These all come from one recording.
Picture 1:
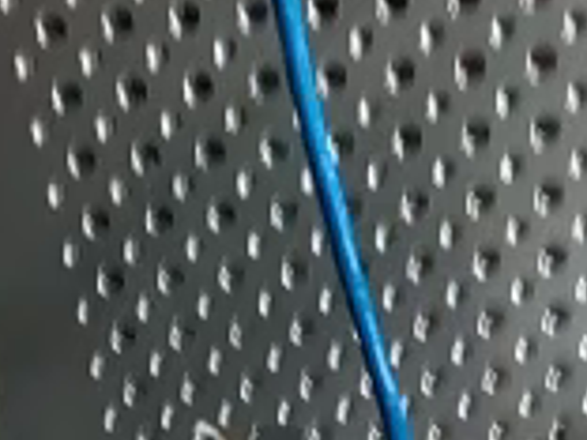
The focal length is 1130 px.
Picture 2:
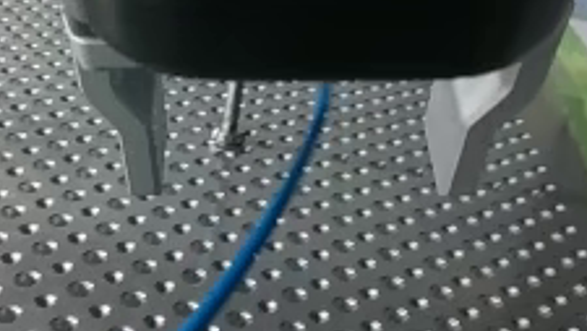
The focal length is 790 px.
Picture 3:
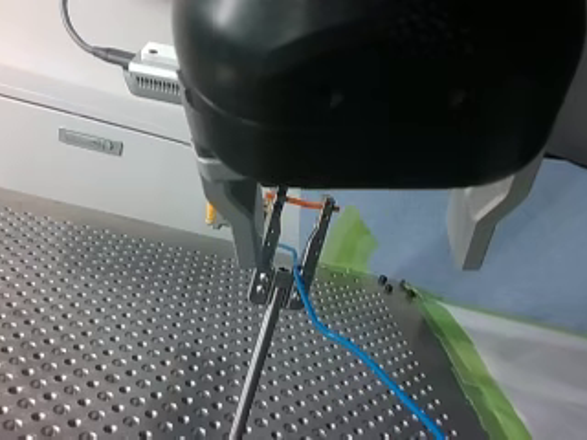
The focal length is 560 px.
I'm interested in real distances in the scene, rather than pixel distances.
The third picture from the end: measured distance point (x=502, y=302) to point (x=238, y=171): 3.5 inches
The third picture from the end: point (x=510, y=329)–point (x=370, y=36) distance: 3.9 inches
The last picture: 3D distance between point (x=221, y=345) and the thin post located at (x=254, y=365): 6.0 inches
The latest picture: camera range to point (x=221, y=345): 17.7 inches
